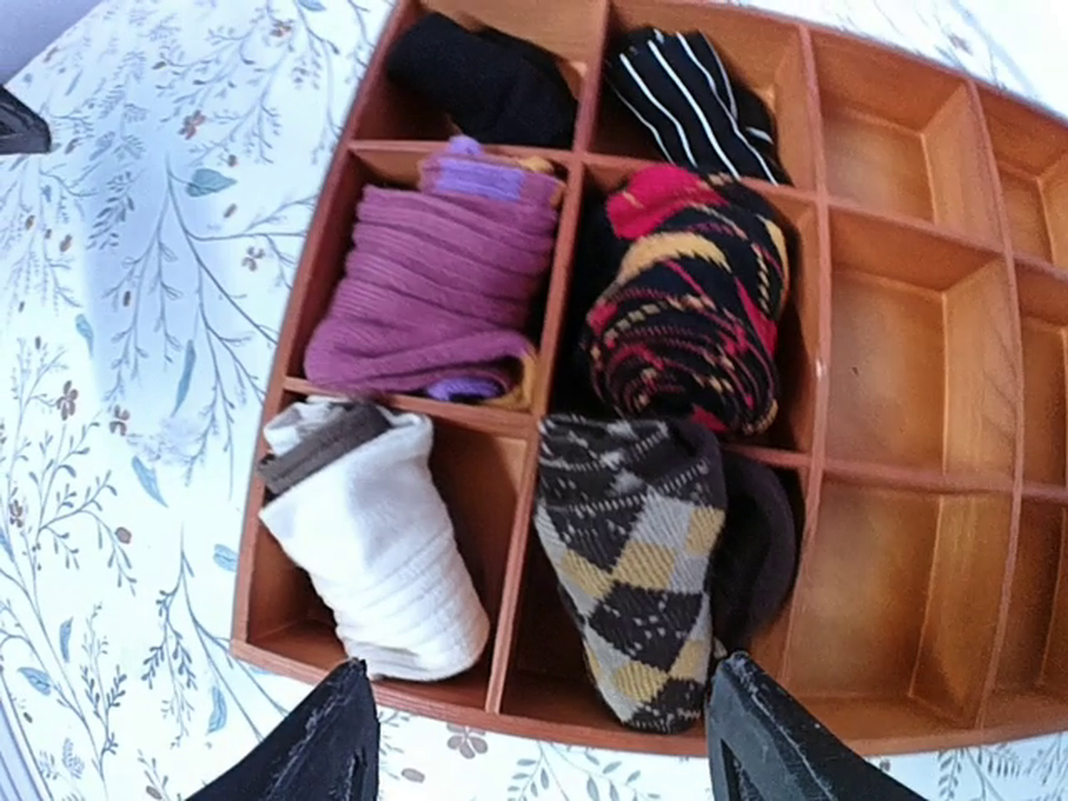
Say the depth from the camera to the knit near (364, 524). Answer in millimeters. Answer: roughly 155 mm
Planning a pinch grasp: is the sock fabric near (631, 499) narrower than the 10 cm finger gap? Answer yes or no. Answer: yes
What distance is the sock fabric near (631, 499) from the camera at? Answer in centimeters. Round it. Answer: roughly 13 cm
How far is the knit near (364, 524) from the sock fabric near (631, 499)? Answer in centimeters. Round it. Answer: roughly 8 cm
